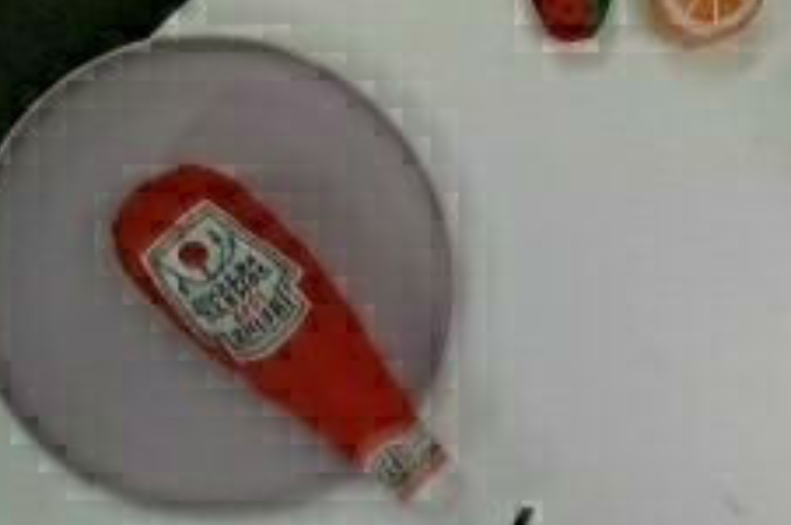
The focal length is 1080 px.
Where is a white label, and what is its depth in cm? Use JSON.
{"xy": [264, 327], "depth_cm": 52.0}
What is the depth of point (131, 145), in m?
0.54
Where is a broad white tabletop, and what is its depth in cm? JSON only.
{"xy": [712, 302], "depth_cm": 58.2}
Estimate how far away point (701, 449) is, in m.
0.58
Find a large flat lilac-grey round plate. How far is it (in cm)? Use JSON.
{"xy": [54, 372], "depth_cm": 55.1}
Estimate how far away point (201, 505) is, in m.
0.57
